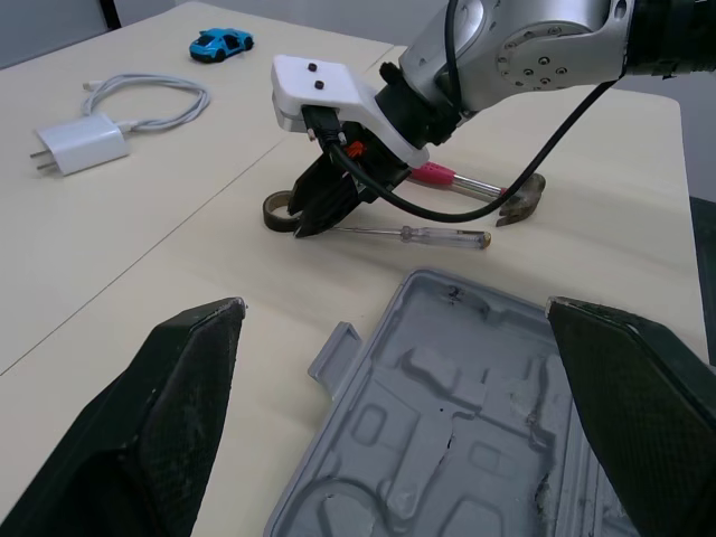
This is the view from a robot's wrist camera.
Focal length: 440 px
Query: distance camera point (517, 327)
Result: 29.1 centimetres.
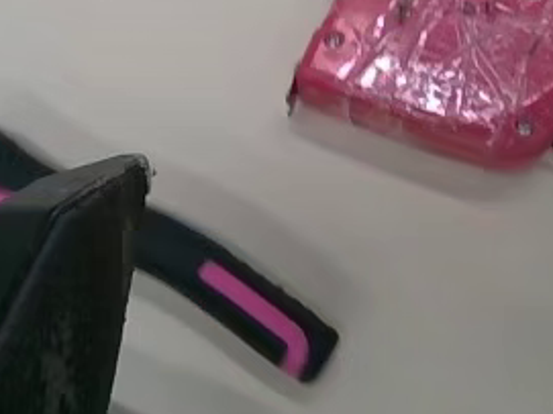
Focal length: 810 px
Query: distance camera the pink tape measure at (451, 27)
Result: 17.5 centimetres.
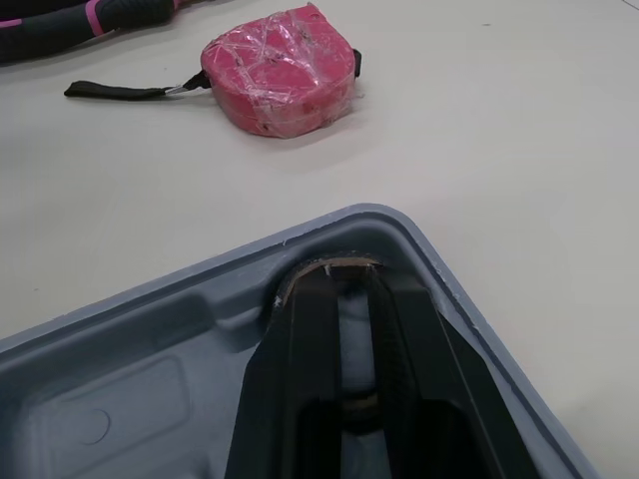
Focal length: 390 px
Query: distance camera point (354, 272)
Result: 10.3 centimetres.
